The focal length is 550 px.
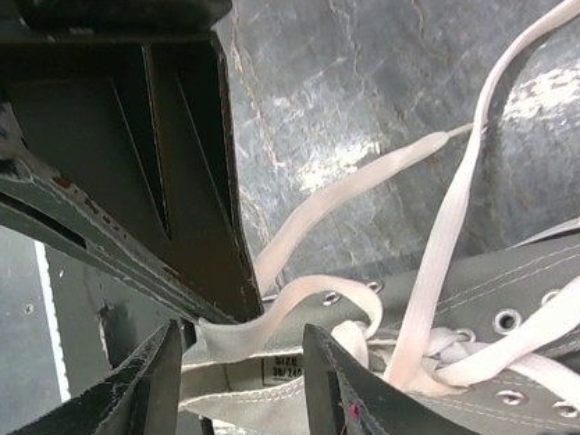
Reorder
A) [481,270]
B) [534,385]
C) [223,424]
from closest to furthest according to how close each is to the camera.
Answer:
[534,385] → [481,270] → [223,424]

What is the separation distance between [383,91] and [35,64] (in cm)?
17.4

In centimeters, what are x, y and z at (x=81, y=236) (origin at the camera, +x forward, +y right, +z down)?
(12.8, -5.0, 0.5)

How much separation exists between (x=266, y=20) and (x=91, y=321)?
21.8 cm

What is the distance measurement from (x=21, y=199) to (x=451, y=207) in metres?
0.166

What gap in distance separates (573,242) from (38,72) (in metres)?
0.164

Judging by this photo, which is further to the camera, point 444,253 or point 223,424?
point 223,424

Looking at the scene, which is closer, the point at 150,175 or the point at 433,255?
the point at 150,175

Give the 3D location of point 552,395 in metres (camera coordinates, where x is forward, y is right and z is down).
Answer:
(0.171, 0.082, 0.056)

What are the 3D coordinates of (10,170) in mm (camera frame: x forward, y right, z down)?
(107, -57, -10)

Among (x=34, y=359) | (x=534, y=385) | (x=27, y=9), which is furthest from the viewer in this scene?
(x=34, y=359)

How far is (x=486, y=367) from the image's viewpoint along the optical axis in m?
0.168

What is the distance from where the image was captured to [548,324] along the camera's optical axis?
6.42 inches

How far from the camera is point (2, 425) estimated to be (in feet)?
1.320

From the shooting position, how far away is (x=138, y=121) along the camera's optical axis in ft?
0.444

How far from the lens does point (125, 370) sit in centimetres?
10.7

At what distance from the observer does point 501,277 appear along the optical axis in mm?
188

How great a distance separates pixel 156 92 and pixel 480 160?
0.496 ft

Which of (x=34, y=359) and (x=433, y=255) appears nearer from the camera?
(x=433, y=255)

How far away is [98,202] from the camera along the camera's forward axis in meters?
0.126

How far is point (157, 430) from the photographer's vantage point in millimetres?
100

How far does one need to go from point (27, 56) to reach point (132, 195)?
1.54 inches

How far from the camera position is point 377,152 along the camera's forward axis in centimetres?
25.8
